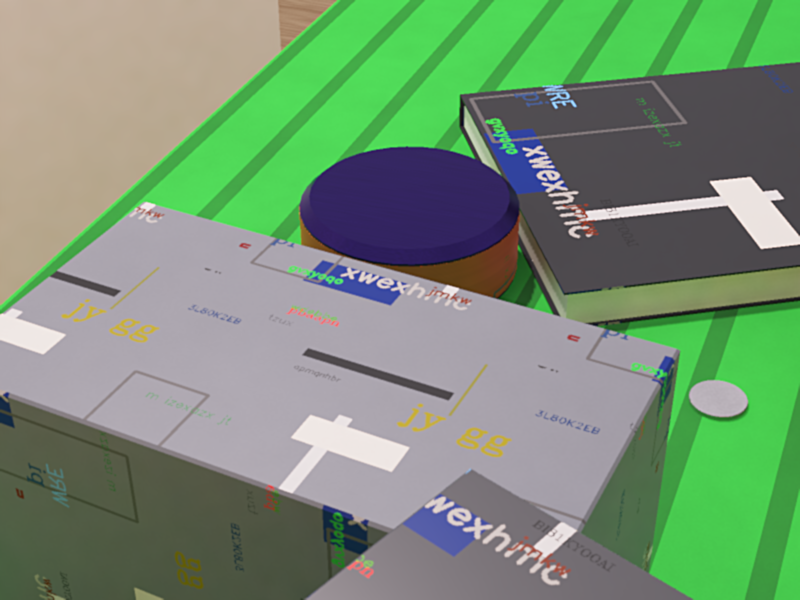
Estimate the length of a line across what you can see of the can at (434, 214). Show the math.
Real size ≈ 8.4 cm
Endpoints: (312, 180), (517, 237)
Apparent size = sqrt((517 - 312)^2 + (237 - 180)^2) = 213 px
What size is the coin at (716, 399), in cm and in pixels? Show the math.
Real size ≈ 2.0 cm
Endpoints: (689, 395), (747, 405)
Apparent size = sqrt((747 - 689)^2 + (405 - 395)^2) = 59 px
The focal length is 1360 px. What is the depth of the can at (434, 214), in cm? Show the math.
Distance = focal length * real size / apparent size = 1360 * 8.4 / 213 = 53.6 cm
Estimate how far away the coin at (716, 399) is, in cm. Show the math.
Distance = focal length * real size / apparent size = 1360 * 2.0 / 59 = 46.1 cm
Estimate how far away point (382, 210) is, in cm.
51.3
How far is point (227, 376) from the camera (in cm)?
33.9
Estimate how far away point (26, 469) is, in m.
0.35
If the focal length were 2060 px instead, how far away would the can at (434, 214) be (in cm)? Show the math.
Distance = focal length * real size / apparent size = 2060 * 8.4 / 213 = 81.2 cm
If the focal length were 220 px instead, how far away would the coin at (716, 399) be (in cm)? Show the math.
Distance = focal length * real size / apparent size = 220 * 2.0 / 59 = 7.5 cm
